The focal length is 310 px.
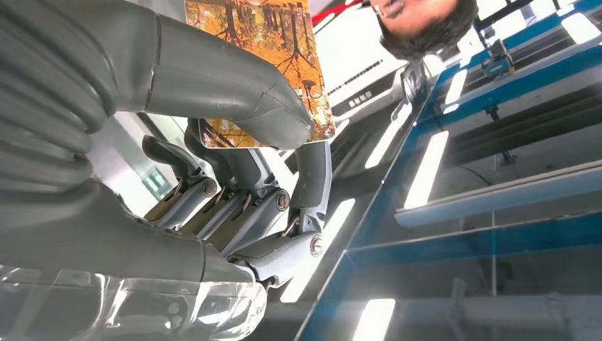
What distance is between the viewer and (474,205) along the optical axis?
236.4 cm

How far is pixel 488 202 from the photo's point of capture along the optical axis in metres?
2.309

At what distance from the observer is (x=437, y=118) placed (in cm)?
412.9

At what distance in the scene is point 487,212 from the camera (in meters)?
2.356

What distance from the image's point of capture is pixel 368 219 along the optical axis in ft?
9.479

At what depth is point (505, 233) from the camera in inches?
84.62

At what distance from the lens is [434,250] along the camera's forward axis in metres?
2.365
